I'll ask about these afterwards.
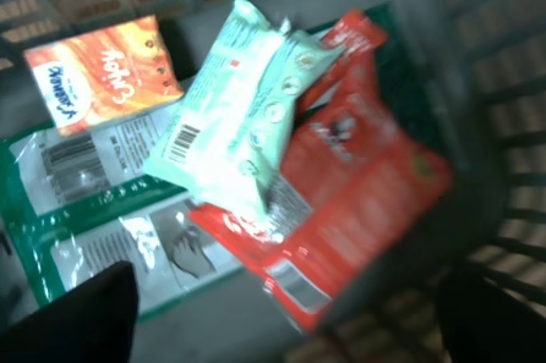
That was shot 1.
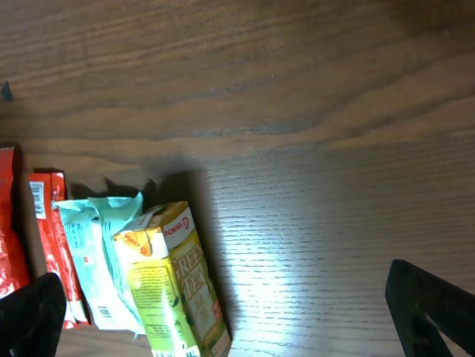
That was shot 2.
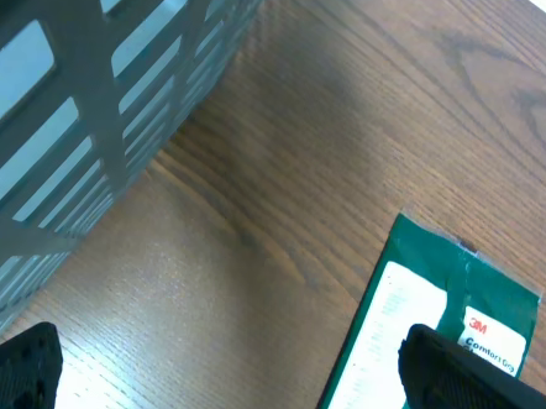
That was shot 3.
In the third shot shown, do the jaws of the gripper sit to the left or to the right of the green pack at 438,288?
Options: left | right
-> left
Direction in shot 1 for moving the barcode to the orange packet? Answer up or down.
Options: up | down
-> up
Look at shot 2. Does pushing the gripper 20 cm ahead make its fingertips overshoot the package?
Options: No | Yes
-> Yes
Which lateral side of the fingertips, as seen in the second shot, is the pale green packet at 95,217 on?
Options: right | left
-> left
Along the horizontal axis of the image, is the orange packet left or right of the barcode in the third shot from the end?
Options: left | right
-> left
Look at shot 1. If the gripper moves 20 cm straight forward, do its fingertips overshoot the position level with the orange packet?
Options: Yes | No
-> Yes
